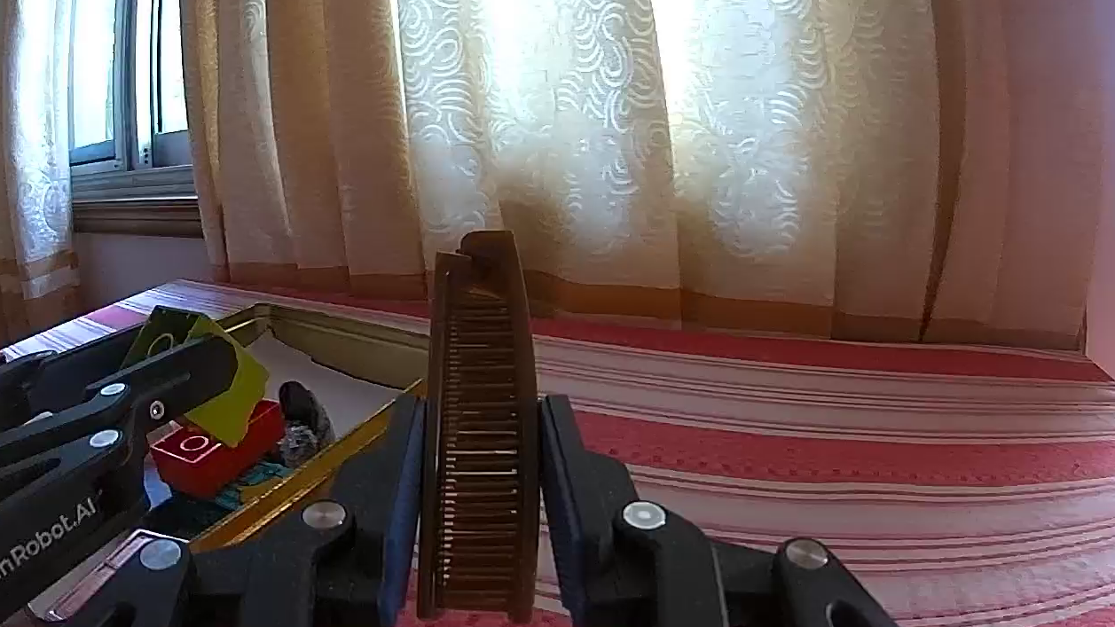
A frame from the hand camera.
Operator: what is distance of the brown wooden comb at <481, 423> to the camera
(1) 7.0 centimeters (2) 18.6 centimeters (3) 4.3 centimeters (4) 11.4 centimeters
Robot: 4
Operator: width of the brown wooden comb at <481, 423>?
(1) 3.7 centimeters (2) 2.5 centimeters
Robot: 2
